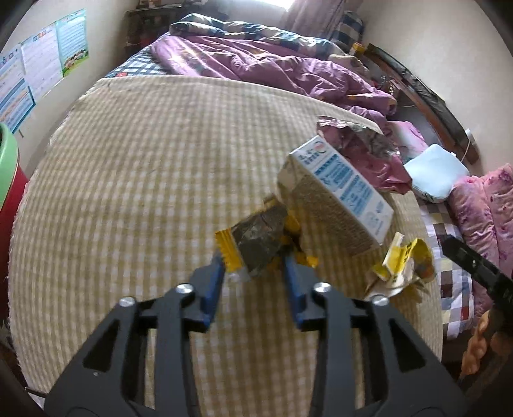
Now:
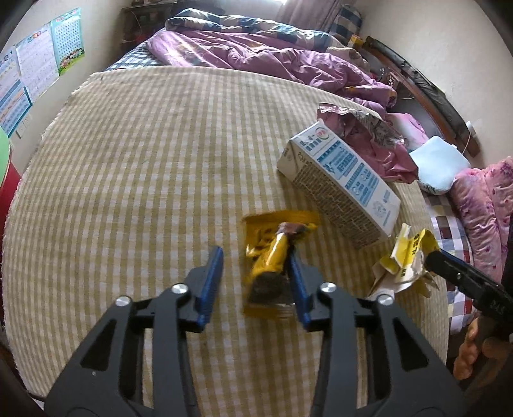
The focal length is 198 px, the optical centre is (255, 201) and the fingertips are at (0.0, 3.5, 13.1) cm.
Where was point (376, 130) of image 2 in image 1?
[372, 143]
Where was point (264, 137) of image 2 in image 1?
[266, 149]
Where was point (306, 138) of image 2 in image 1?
[305, 152]
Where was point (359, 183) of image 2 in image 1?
[354, 194]
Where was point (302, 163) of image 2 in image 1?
[301, 176]
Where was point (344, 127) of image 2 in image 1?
[342, 140]
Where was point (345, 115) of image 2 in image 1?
[343, 129]
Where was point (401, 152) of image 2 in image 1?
[396, 164]
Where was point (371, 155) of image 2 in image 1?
[367, 166]
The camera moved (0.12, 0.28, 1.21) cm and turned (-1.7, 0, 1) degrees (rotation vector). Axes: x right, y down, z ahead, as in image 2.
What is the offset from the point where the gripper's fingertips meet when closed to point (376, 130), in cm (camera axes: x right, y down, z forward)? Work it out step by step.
Same point in image 1: (372, 143)
Lens distortion: too large to triangulate
Depth ≈ 18.8 cm
Right of the camera ≈ 13.9 cm
Down from the camera ≈ -8.2 cm
From the fingertips = (right, down, depth) - fingertips = (13.9, -8.2, 18.8) - (0.0, 3.5, 13.1) = (13.9, -11.7, 5.7) cm
Is that point where the fingertips would close? no
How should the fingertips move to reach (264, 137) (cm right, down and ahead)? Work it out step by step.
Same point in image 1: (266, 149)
Lens distortion: small
Without the rotation = (266, 149) rotated by (1.7, 0, -1) degrees = (265, 142)
Shift in y = 142 - 137 = 5 px, too small to triangulate
Depth ≈ 18.8 cm
Right of the camera ≈ 0.8 cm
Down from the camera ≈ -6.4 cm
From the fingertips = (right, down, depth) - fingertips = (0.8, -6.4, 18.8) - (0.0, 3.5, 13.1) = (0.8, -9.9, 5.7) cm
Is that point where the fingertips would close? no
